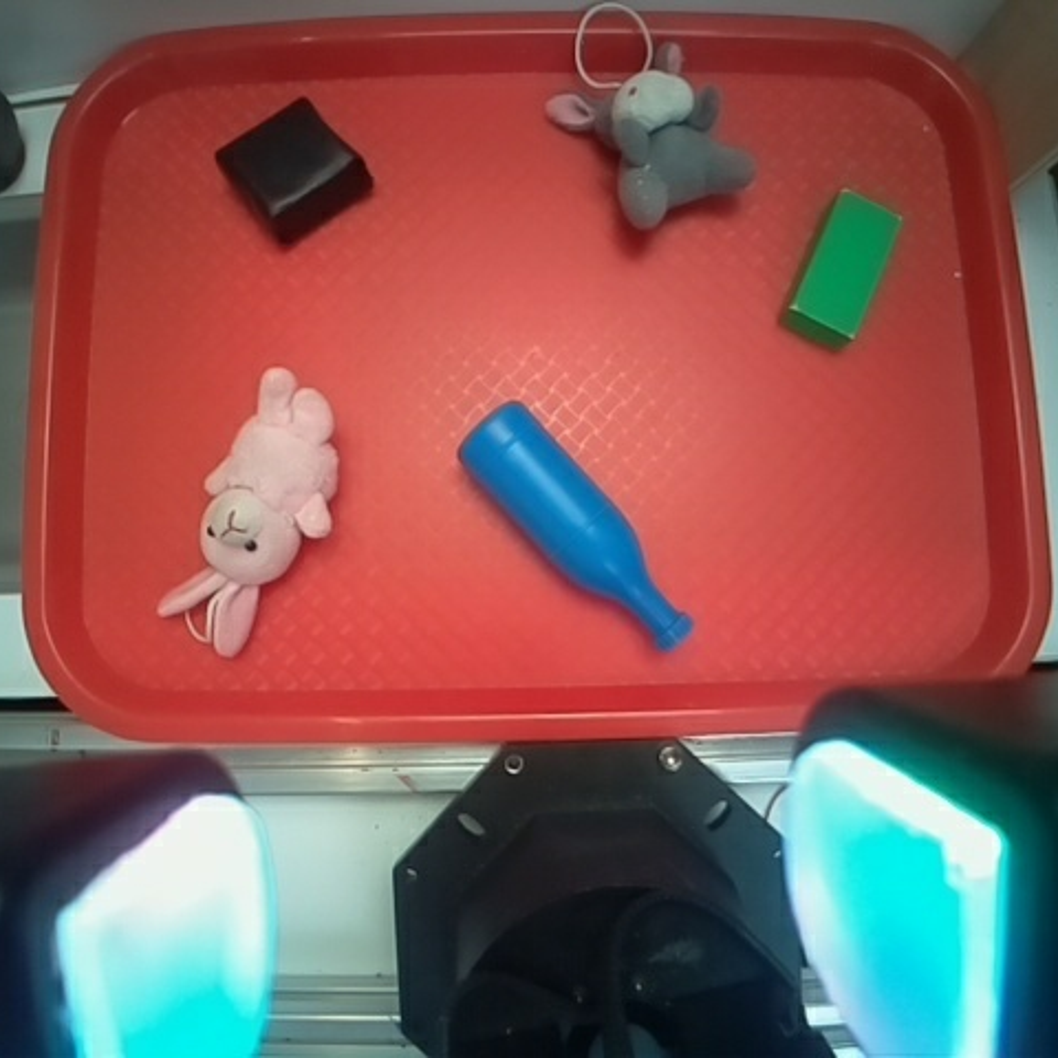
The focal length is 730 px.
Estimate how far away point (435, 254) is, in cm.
31.0
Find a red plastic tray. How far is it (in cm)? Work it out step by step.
Position in the image: (922, 574)
Edges: (31, 387), (1029, 365)
Size in pixels = sqrt((1029 - 31)**2 + (387 - 365)**2) = 998 px
Real size ~ 41.8 cm
Depth = focal length * real size / size in pixels = 730 * 41.8 / 998 = 30.6 cm
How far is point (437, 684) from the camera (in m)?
0.296
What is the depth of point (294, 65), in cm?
31.0
